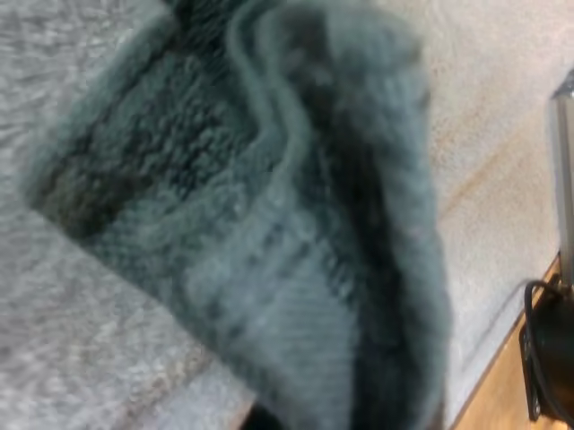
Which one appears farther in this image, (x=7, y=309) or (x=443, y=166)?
(x=443, y=166)

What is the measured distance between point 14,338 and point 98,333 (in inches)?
0.83

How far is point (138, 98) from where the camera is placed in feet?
0.344

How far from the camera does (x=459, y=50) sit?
0.917ft

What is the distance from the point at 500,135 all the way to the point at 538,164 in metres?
0.076

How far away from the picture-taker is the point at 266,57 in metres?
0.126

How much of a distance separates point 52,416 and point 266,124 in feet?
0.301

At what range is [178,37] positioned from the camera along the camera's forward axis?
0.367 feet

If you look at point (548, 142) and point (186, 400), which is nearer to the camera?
point (186, 400)

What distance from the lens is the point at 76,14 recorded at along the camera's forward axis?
0.432 ft

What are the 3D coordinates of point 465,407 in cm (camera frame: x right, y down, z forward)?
(10.3, 11.3, 33.9)

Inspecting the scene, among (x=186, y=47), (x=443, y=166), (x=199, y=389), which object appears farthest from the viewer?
(x=443, y=166)

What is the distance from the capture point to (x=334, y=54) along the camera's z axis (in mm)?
136

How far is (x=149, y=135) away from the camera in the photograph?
0.106m

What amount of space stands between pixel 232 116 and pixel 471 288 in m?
0.248

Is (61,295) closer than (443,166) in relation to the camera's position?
Yes

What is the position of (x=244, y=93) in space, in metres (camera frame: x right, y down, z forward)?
(-0.012, -0.029, 0.120)

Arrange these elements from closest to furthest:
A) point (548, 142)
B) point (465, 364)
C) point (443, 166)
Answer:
point (443, 166) → point (465, 364) → point (548, 142)

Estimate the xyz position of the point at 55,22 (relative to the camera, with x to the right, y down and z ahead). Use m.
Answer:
(-0.057, -0.047, 0.128)

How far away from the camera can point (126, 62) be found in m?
0.104

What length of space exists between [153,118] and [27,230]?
0.045 metres

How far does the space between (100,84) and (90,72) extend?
0.016 m

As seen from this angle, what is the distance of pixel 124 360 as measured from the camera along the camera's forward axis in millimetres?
153
